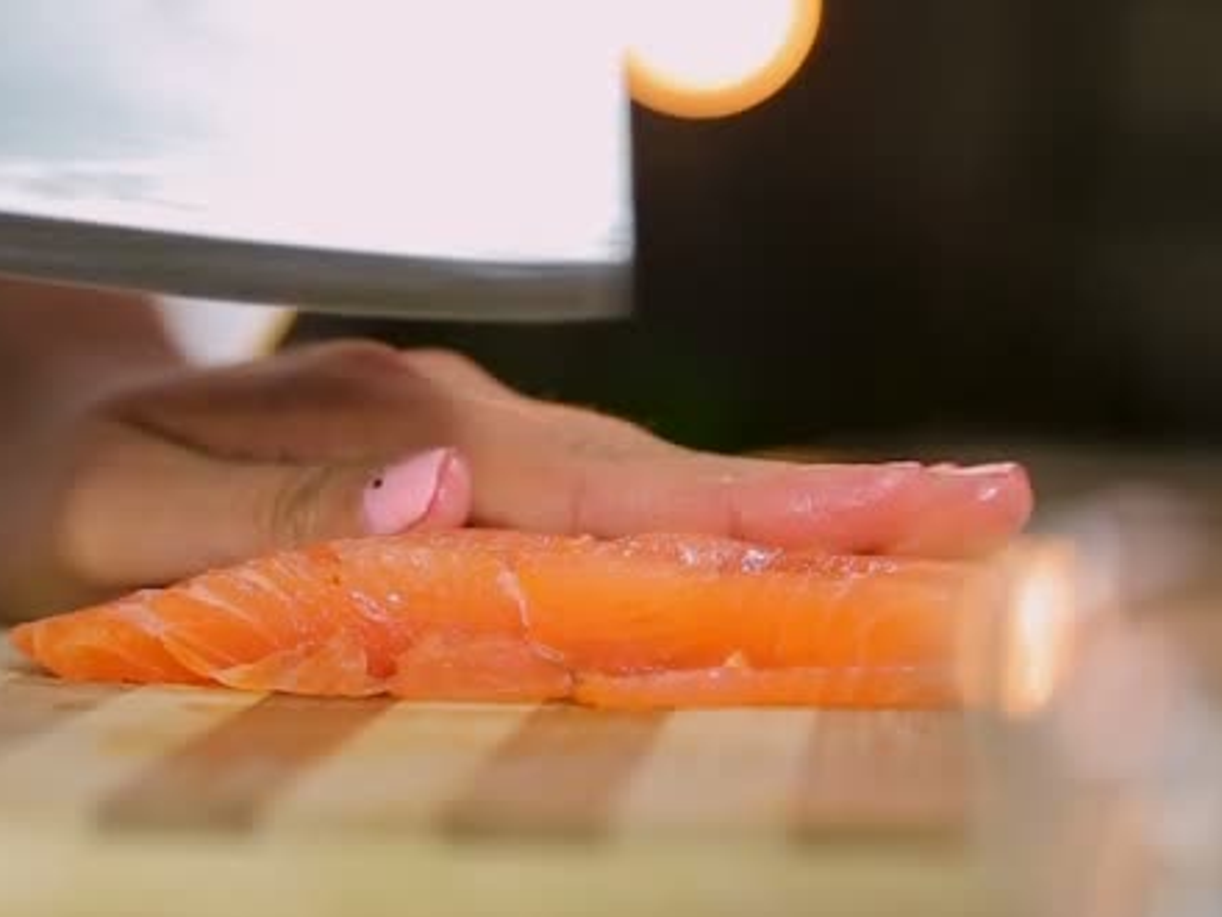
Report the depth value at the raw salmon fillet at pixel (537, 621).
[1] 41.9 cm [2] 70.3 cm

1

